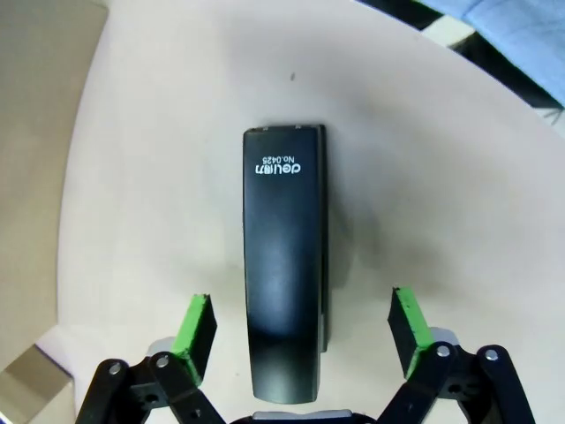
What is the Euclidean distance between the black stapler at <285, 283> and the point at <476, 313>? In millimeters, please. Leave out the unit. 115
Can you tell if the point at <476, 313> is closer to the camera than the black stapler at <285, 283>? No
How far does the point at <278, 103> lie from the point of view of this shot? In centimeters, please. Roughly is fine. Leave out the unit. 14
